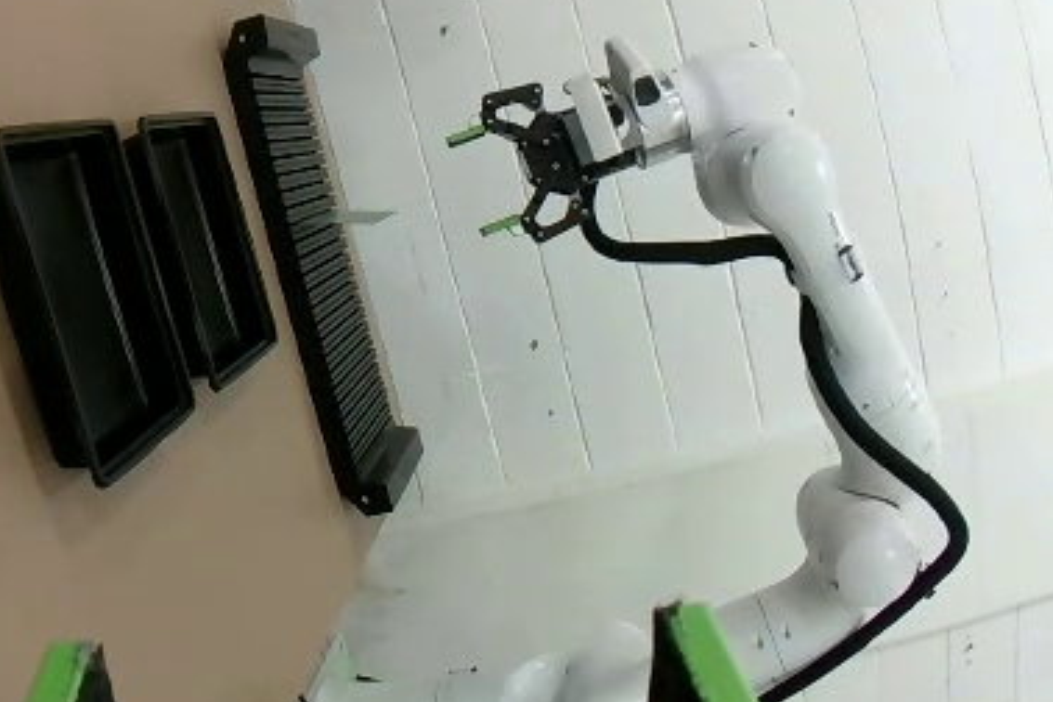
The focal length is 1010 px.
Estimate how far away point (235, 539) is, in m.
0.694
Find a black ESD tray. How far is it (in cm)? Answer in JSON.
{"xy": [59, 213], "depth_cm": 54.9}
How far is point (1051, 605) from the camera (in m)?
2.034
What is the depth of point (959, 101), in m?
1.881
